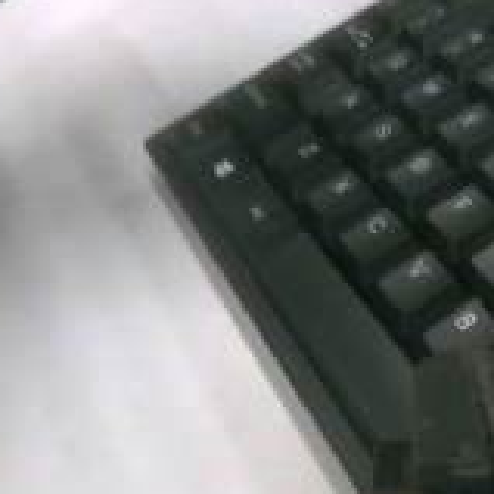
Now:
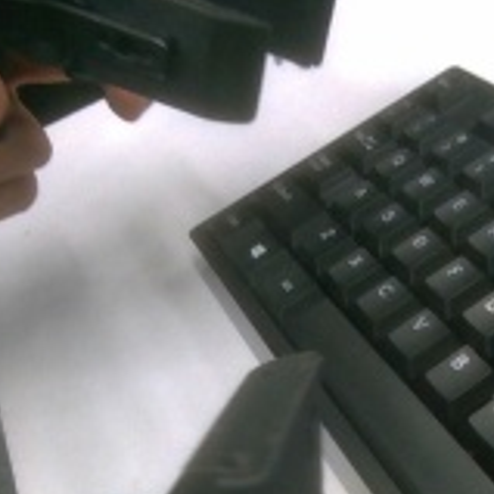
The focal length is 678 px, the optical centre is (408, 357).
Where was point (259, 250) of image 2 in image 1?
[225, 167]
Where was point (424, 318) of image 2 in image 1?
[423, 262]
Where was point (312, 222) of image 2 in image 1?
[290, 135]
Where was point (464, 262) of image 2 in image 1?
[474, 194]
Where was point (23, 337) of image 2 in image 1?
out of view
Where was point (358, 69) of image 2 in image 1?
out of view
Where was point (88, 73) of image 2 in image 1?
out of view
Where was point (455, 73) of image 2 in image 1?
out of view
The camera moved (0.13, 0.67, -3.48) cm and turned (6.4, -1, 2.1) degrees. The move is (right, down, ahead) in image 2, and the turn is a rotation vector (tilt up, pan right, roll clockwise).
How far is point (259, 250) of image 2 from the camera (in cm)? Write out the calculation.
Same point in image 1: (225, 167)
Lens distortion: small
Corrected for the turn = (225, 167) rotated by (-6.4, 1, -2.1) degrees = (237, 254)
Parallax in x = 237 - 259 = -22 px
Pixels from centre = 237 - 408 = -171 px
Depth = (focal length * move right - pixels from centre * move ahead) / parallax = (678 * 0.13 - (-171) * (-3.48)) / (-22) = (88.14 - 595.08) / (-22) = -506.94 / (-22) = 23.0 cm
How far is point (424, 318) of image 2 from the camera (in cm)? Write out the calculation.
Same point in image 1: (423, 262)
Lens distortion: small
Corrected for the turn = (423, 262) rotated by (-6.4, 1, -2.1) degrees = (433, 338)
Parallax in y = 338 - 318 = 20 px
Pixels from centre = 338 - 357 = -19 px
Depth = (focal length * move down - pixels from centre * move ahead) / parallax = (678 * 0.67 - (-19) * (-3.48)) / 20 = (454.26 - 66.12) / 20 = 388.14 / 20 = 19.4 cm
